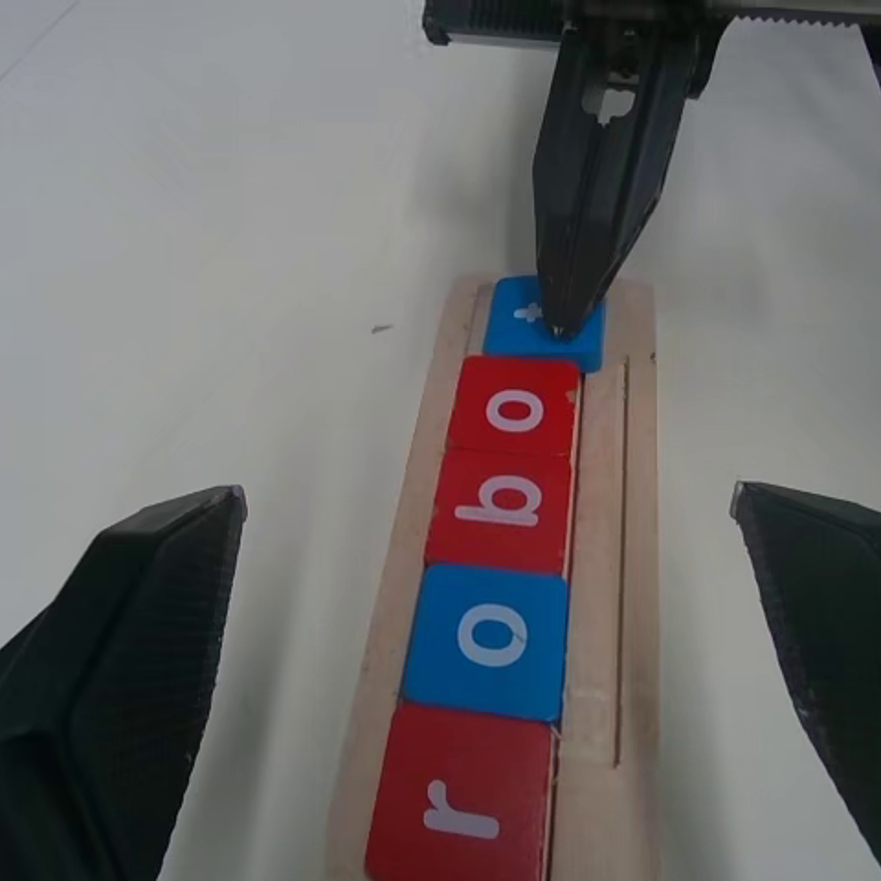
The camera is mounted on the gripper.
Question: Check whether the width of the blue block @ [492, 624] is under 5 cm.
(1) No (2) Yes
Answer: 2

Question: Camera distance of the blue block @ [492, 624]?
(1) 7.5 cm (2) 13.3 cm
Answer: 2

